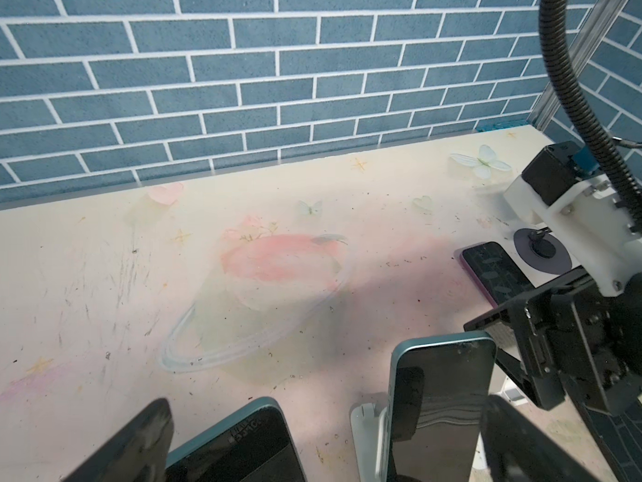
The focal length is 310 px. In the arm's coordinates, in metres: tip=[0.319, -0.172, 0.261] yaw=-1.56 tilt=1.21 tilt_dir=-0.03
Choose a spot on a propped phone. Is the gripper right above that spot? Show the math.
Propped phone: pixel (439, 406)
Spot straight below the gripper: (301, 472)
Offset right in the image ≈ 0.093 m
Offset up in the image ≈ 0.035 m
Image right, in the arm's axes = (cos(yaw), sin(yaw)) = (cos(-1.56), sin(-1.56)) = (0.011, -1.000)
Image up, in the arm's axes = (-sin(yaw), cos(yaw)) = (1.000, 0.011)
Move = offset right × image right + offset up × image up = 0.093 × (0.011, -1.000) + 0.035 × (1.000, 0.011) = (0.036, -0.093) m
Goal = tip + move = (0.319, -0.172) + (0.036, -0.093) = (0.355, -0.265) m
Distance to move = √(0.036² + (-0.093)²) = 0.100 m
Lined up (within 0.02 m)? 0.100 ≥ 0.02, so no
